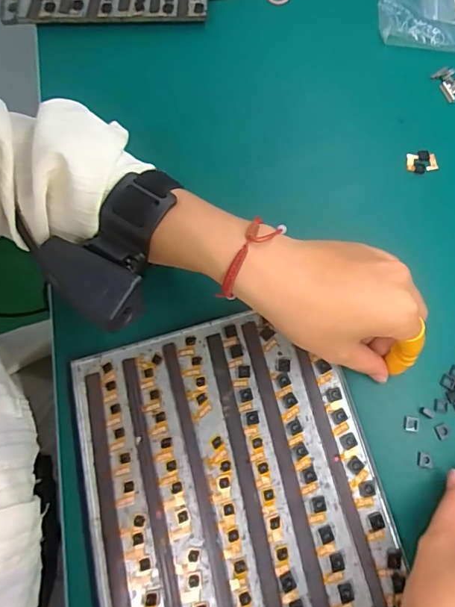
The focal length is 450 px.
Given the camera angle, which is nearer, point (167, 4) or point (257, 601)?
point (257, 601)

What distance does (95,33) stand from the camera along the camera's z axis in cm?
42.3

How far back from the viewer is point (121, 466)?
0.324 meters

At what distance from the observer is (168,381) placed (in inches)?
13.21

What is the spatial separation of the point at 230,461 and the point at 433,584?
0.136 meters

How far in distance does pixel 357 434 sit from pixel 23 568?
0.198m

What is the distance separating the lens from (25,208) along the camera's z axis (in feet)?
0.938

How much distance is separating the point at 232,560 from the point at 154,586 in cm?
4.8

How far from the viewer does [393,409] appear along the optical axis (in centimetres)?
31.5

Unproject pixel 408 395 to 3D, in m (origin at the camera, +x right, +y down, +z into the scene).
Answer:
(0.129, 0.063, 0.316)

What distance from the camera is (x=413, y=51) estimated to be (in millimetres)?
383

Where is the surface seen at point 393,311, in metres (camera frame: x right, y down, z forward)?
(0.094, 0.004, 0.248)

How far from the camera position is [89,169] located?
269 mm

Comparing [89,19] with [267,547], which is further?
[89,19]

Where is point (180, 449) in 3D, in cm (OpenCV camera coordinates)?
(-2.8, 9.3, 32.3)

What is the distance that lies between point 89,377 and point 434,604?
0.243 m

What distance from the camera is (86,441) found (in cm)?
33.0

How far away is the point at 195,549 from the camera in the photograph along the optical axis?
1.012 feet

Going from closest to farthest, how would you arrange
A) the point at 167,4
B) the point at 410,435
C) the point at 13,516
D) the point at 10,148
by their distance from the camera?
the point at 13,516, the point at 10,148, the point at 410,435, the point at 167,4

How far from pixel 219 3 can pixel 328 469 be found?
42.6 centimetres

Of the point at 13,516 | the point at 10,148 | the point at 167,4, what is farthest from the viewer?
the point at 167,4

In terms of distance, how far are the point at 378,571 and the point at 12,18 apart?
54.0cm
